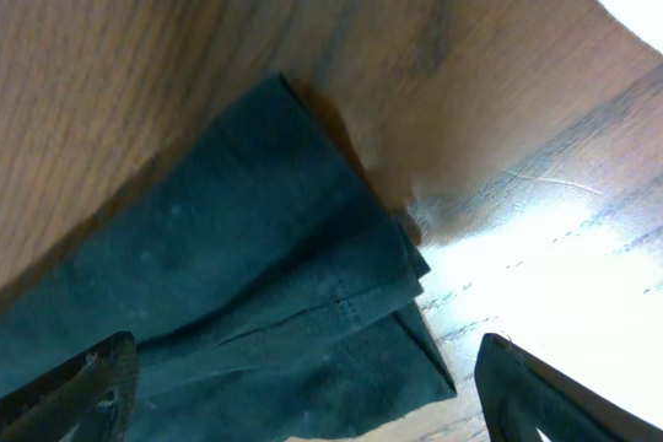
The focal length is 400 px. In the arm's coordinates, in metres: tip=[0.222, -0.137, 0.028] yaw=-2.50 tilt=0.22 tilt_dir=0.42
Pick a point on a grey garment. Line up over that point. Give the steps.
Grey garment: at (255, 269)
Going straight down, the gripper lands at: (330, 286)
Offset right in the picture ≈ -0.025 m
Offset up in the picture ≈ 0.001 m
Picture right, in the arm's axes = (cos(yaw), sin(yaw)) = (cos(-2.50), sin(-2.50)) = (-0.801, -0.598)
Picture up, in the arm's axes = (-sin(yaw), cos(yaw)) = (0.598, -0.801)
Move = offset right × picture right + offset up × picture up = -0.025 × (-0.801, -0.598) + 0.001 × (0.598, -0.801) = (0.021, 0.014) m
Goal = tip + move = (0.222, -0.137) + (0.021, 0.014) = (0.243, -0.123) m
Length of the move = √(0.021² + 0.014²) = 0.025 m
Lined up already (within 0.02 m)? 0.025 ≥ 0.02, so no
